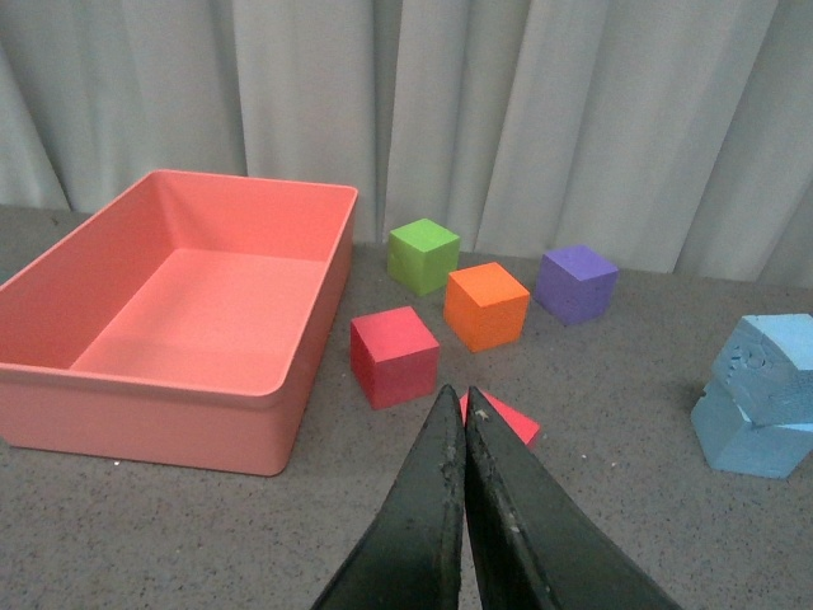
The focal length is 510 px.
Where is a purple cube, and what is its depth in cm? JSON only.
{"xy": [577, 280], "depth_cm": 52.8}
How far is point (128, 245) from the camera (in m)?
0.53
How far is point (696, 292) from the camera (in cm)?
64.4
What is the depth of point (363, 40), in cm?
54.4
